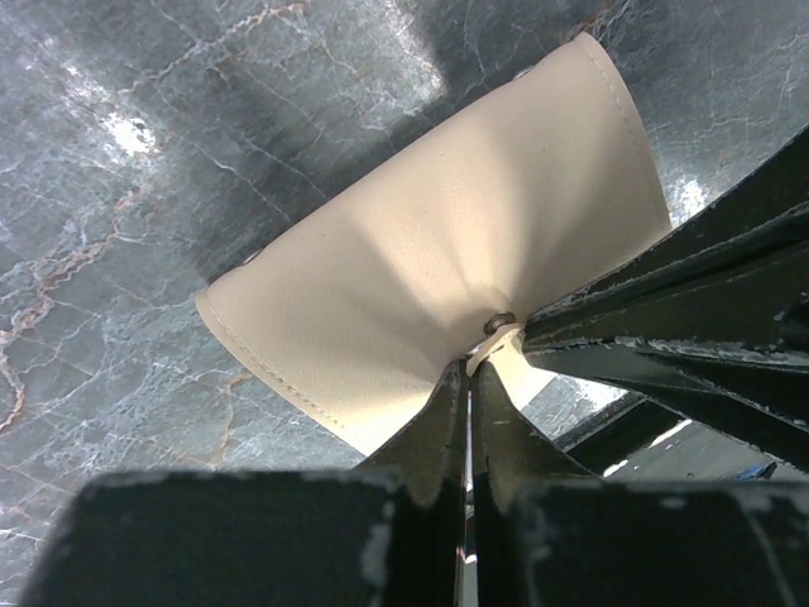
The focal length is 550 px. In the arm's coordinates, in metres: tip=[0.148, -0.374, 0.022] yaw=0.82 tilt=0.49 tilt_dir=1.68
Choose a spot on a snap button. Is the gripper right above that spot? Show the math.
Snap button: pixel (499, 324)
Going straight down, the gripper lands at: (453, 344)
Gap right in the picture: about 0.007 m
Gap up in the picture: about 0.015 m
Picture right, in the arm's axes = (cos(yaw), sin(yaw)) = (cos(0.82), sin(0.82)) = (0.682, 0.731)
Picture up, in the arm's axes = (-sin(yaw), cos(yaw)) = (-0.731, 0.682)
Move = gap right * picture right + gap up * picture up = 0.007 * (0.682, 0.731) + 0.015 * (-0.731, 0.682) = (-0.006, 0.015) m
New position = tip + move = (0.148, -0.374) + (-0.006, 0.015) = (0.142, -0.359) m
Distance to move = sqrt((-0.006)^2 + 0.015^2) = 0.016 m
Lined up (within 0.02 m)? 0.016 < 0.02, so yes
